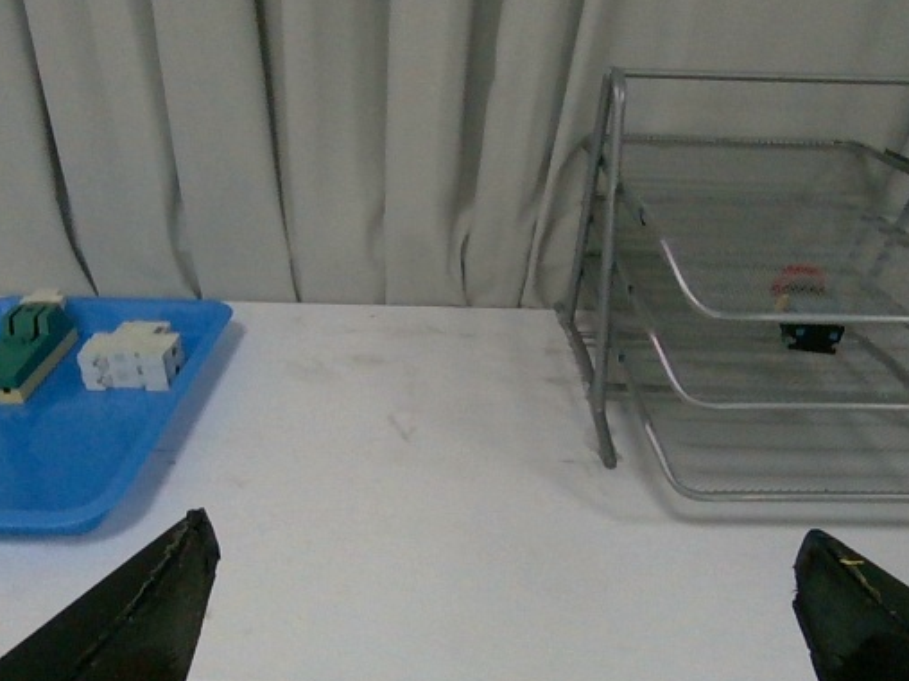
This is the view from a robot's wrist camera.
A grasp on the white block at pixel (131, 361) requires a jaw opening of about 83mm.
Measured point to point, the green-and-cream switch at pixel (15, 350) and the white block at pixel (131, 361) are 108mm apart.
The picture puts the blue tray at pixel (20, 436) at a depth of 555mm.
